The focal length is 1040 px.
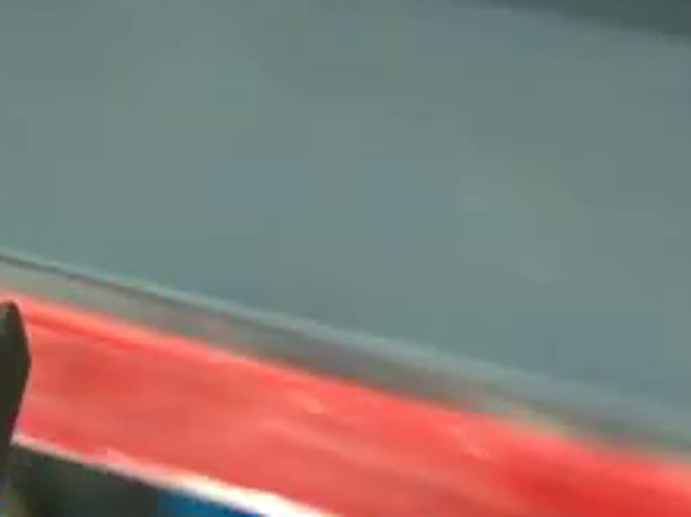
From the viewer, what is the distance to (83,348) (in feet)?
0.881

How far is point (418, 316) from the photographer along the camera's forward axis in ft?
0.896

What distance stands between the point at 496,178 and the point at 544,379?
0.251 feet

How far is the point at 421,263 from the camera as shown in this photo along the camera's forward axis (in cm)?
28.8

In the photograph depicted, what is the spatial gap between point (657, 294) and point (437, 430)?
0.255ft

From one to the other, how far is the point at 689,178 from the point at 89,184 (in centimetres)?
17.8

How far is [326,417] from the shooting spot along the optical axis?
25.6cm

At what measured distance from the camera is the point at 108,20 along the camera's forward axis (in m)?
0.354

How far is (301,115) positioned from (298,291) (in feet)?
0.237

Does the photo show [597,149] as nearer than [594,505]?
No

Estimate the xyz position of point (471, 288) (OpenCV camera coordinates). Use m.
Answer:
(0.034, 0.009, 0.281)

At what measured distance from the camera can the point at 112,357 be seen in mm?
267

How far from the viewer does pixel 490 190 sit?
30.9 centimetres

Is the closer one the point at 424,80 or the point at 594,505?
the point at 594,505

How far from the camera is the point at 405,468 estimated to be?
0.254 m

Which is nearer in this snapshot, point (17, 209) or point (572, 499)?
point (572, 499)

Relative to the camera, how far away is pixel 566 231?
30.0cm

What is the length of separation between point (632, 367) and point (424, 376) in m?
0.054

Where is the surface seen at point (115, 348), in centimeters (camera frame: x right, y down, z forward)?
(-5.9, 2.4, 26.6)

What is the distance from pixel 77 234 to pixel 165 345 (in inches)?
1.95

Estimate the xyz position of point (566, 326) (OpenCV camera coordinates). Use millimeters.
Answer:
(58, 18, 273)
